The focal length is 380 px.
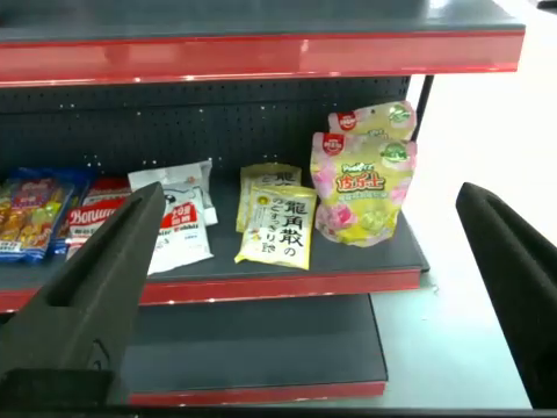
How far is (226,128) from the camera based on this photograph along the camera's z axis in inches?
31.57

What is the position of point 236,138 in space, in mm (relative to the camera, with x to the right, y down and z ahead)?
(-88, -149, 821)

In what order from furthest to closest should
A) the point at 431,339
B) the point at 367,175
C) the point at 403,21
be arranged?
the point at 431,339 > the point at 367,175 > the point at 403,21

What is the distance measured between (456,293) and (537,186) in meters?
0.73

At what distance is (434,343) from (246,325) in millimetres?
571

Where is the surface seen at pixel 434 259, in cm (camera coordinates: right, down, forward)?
(55.7, 18.0, 136.1)

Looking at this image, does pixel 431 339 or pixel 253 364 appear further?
pixel 431 339

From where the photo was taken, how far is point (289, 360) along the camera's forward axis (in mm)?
978

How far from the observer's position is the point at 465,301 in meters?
1.25

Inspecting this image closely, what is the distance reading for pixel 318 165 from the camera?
2.136 ft

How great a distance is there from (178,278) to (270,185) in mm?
266

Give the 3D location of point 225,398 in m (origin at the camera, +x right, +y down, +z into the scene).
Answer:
(-0.126, 0.460, 0.933)

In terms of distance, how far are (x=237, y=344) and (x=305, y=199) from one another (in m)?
0.47

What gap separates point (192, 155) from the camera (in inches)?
33.23

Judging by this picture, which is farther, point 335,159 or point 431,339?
point 431,339

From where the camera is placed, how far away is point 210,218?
741 millimetres

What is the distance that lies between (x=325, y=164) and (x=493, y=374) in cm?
87.9

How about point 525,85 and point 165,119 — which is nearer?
point 165,119

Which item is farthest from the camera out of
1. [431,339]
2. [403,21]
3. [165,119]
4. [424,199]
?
[424,199]

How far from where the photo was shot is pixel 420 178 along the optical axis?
64.89 inches

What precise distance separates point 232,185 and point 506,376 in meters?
0.94

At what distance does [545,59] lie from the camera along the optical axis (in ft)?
7.31

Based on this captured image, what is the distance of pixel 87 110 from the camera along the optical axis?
2.484ft
